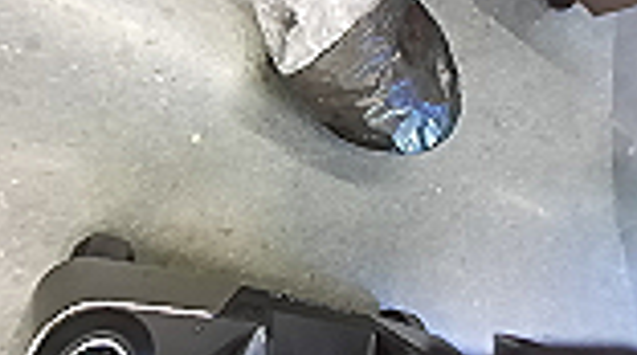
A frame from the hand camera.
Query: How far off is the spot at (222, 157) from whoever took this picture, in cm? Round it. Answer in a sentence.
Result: The z-distance from the camera to the spot at (222, 157) is 67 cm.
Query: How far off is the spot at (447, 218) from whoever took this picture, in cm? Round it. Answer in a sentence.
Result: The z-distance from the camera to the spot at (447, 218) is 96 cm.
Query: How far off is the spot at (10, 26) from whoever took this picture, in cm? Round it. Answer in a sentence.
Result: The z-distance from the camera to the spot at (10, 26) is 52 cm.
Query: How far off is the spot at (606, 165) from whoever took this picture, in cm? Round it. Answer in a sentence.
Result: The z-distance from the camera to the spot at (606, 165) is 130 cm.
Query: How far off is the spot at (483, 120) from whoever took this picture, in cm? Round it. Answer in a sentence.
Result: The z-distance from the camera to the spot at (483, 120) is 100 cm.
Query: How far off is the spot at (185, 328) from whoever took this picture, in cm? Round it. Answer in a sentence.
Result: The z-distance from the camera to the spot at (185, 328) is 38 cm.
